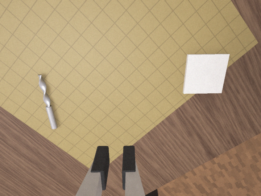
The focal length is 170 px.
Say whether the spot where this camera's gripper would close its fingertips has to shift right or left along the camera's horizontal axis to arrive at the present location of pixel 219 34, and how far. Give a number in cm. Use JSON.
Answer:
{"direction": "right", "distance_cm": 14.8}

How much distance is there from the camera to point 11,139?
0.33 m

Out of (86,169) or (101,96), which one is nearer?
(101,96)

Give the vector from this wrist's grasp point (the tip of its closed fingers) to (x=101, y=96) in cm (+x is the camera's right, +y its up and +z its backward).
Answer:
(-4.1, 4.2, -17.8)

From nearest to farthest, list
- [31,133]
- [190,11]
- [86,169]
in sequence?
[190,11]
[31,133]
[86,169]

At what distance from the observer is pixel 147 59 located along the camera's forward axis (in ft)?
0.89

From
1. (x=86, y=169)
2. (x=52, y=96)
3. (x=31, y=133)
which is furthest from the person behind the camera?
(x=86, y=169)

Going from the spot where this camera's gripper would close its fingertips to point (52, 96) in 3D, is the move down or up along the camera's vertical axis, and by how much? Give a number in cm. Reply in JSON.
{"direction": "up", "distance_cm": 4.2}

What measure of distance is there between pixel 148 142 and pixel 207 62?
0.18 metres

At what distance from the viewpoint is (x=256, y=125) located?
12.72 inches

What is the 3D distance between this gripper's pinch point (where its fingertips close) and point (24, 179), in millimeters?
362

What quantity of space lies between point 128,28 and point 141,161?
10.27 inches

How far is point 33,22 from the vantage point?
0.25 metres

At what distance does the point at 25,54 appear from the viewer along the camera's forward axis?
0.26 m

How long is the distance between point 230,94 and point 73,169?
0.35 m

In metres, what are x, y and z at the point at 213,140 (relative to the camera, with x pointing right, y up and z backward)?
(0.168, -0.085, -0.334)

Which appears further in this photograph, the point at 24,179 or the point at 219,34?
the point at 24,179

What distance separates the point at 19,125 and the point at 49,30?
0.620ft

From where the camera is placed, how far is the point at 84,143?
1.087 ft

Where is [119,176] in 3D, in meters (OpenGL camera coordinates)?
(-0.024, -0.174, -0.366)

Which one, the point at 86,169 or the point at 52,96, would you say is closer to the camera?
the point at 52,96

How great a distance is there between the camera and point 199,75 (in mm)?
276

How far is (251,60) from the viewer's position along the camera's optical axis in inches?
10.82

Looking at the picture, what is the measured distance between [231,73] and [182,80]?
3.26 inches

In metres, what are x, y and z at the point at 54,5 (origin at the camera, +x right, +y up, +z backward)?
(-0.109, 0.134, -0.239)

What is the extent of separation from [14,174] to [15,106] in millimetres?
167

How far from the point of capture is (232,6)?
244mm
